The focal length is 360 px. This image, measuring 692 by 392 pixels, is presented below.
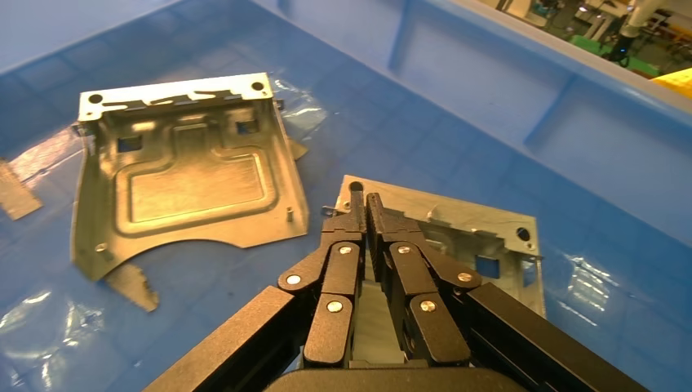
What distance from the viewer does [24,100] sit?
0.26 meters

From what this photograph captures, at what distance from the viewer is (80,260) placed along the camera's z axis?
0.19m

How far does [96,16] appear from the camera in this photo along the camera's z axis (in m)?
0.31

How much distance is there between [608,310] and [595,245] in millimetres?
46

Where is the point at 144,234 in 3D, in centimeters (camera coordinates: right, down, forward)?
(-12.2, 2.1, 21.0)

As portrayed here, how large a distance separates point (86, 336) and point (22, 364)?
0.03 m

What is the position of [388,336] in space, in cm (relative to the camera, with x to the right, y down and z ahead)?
(2.2, 7.4, 19.3)

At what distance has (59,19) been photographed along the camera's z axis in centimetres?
30.0

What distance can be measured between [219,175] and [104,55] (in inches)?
6.55

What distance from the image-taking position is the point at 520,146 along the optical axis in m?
0.28

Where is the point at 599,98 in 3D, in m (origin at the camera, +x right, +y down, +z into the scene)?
(0.168, -0.068, 0.236)

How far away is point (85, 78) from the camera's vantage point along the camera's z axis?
0.28 m

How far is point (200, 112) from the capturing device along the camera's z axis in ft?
0.82

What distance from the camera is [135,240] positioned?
20.8 centimetres

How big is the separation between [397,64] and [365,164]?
102mm

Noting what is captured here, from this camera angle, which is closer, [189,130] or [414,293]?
[414,293]

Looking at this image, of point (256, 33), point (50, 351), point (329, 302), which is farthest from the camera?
point (256, 33)

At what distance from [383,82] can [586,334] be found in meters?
0.24

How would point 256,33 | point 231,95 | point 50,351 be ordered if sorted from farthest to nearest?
point 256,33
point 231,95
point 50,351

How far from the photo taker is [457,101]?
29.0 centimetres

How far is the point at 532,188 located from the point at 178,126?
262 mm

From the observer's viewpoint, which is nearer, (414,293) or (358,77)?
(414,293)

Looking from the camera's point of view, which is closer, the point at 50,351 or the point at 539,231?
the point at 50,351
